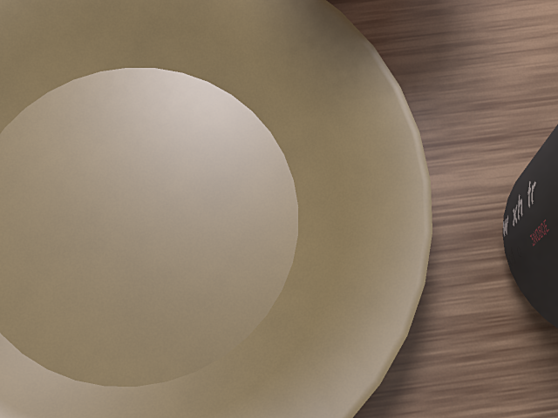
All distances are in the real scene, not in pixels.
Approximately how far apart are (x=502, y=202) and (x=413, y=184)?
0.042 metres

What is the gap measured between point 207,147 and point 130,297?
0.063 meters

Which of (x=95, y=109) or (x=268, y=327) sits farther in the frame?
(x=95, y=109)

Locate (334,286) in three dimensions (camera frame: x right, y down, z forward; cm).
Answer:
(1.9, 2.7, 32.5)

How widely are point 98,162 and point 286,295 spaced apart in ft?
0.283

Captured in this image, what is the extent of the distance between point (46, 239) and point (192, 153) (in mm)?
61

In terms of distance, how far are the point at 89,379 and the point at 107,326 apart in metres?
0.019

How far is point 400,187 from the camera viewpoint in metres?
0.327

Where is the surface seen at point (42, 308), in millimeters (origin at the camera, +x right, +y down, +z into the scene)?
(-83, 35, 329)

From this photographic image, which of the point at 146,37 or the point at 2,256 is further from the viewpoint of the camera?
the point at 146,37

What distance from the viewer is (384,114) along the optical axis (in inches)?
13.17

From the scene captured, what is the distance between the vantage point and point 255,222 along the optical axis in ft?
1.113

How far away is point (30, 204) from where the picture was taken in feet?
1.119

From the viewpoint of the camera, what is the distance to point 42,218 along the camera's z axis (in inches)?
13.36

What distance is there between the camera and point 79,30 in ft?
1.168

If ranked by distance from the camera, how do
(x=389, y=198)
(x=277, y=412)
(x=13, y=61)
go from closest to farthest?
1. (x=277, y=412)
2. (x=389, y=198)
3. (x=13, y=61)

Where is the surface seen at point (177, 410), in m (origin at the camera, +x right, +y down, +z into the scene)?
(-0.034, 0.068, 0.314)

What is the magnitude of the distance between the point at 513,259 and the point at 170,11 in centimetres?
15.7

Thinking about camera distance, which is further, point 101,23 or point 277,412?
point 101,23

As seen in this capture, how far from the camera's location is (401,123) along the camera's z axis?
0.331m

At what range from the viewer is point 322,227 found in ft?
1.100

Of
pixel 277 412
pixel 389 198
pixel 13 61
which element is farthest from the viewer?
pixel 13 61

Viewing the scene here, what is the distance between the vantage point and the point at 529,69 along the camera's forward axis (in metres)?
0.363
